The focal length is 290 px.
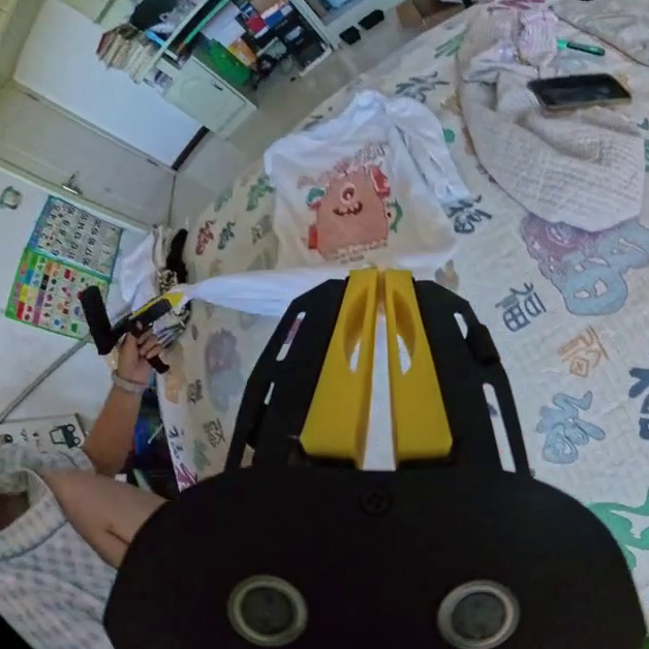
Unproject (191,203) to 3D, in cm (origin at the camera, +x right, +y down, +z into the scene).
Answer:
(-114.7, -95.9, 220.1)

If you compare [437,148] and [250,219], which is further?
[250,219]

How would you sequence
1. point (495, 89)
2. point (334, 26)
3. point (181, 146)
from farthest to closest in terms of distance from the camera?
point (181, 146) > point (334, 26) > point (495, 89)

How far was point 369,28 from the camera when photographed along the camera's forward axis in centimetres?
124.5

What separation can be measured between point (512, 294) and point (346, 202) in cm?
32.9

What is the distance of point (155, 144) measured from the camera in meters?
2.34

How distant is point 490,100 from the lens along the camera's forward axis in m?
0.32

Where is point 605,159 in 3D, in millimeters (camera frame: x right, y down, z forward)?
(322, -181, 195)

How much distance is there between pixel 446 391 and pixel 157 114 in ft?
10.51

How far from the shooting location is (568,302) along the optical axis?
267 mm

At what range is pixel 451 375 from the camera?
72mm

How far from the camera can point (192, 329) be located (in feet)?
2.60

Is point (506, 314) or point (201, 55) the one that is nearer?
point (506, 314)

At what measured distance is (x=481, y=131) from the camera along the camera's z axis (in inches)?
12.50

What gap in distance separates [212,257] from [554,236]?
79.0 centimetres

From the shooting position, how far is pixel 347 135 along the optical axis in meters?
0.53

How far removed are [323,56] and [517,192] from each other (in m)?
1.99

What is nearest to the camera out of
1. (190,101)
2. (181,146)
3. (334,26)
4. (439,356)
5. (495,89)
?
(439,356)

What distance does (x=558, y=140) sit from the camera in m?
0.24

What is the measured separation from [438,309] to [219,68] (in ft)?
8.07

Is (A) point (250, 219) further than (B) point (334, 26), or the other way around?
(B) point (334, 26)

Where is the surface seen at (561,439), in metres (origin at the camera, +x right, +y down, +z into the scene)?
(0.262, 0.147, 0.254)

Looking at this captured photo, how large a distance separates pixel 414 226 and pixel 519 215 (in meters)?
0.16
